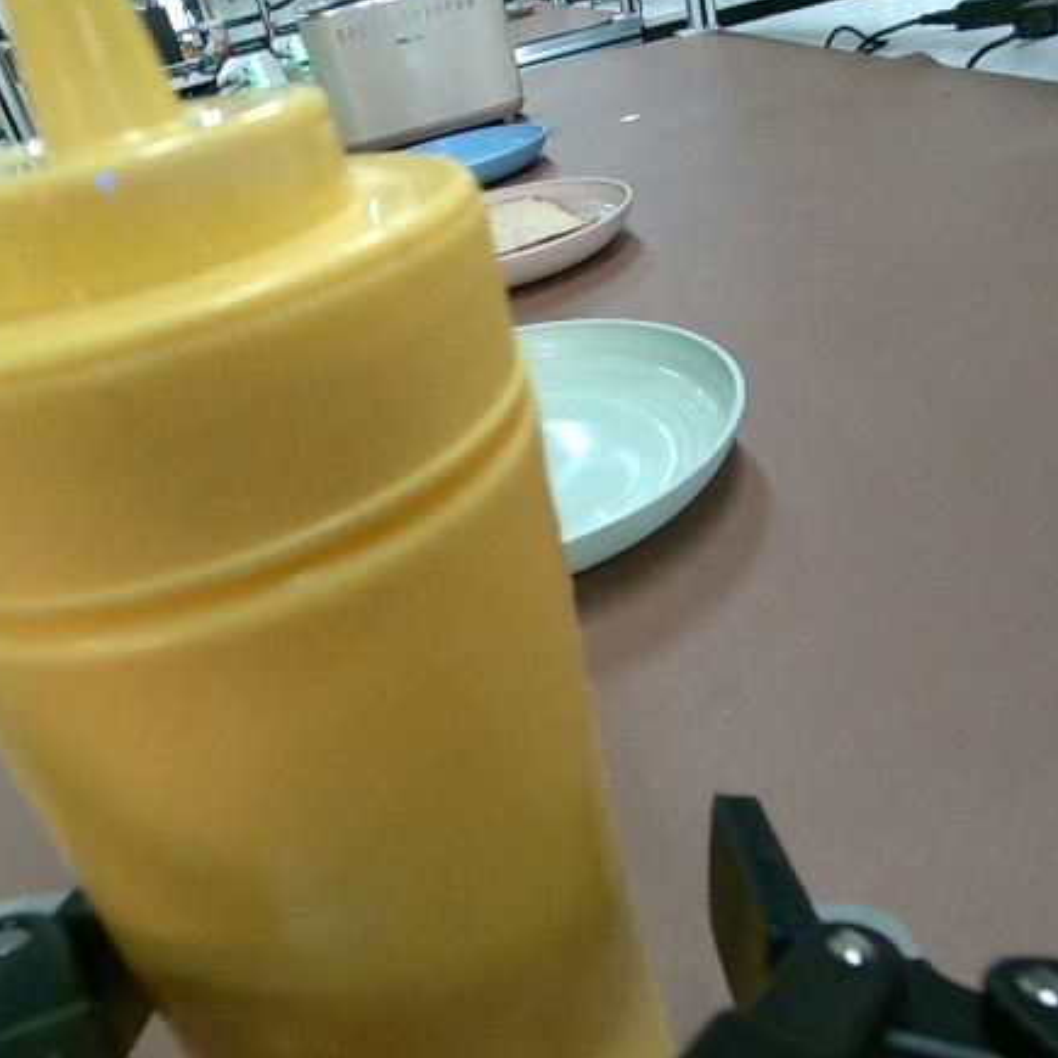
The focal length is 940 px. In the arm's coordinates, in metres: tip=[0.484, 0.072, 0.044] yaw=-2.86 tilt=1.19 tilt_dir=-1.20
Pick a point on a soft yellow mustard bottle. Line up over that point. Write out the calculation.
Soft yellow mustard bottle: at (186, 439)
Spot straight below the gripper: (537, 999)
Gap right in the image ≈ 0.010 m, ignoring height (the point only appears left of the landing spot because of the viewpoint)
Gap up in the image ≈ -0.053 m, ignoring height (the point only appears above the landing spot because of the viewpoint)
Image right, in the arm's axes = (cos(yaw), sin(yaw)) = (cos(-2.86), sin(-2.86)) = (-0.961, -0.278)
Image up, in the arm's axes = (-sin(yaw), cos(yaw)) = (0.278, -0.961)
Move = gap right × image right + gap up × image up = 0.010 × (-0.961, -0.278) + (-0.053) × (0.278, -0.961) = (-0.024, 0.048) m
New position = tip + move = (0.484, 0.072) + (-0.024, 0.048) = (0.460, 0.120) m
Distance to move = √((-0.024)² + 0.048²) = 0.054 m
Lined up already (within 0.02 m)? 0.054 ≥ 0.02, so no
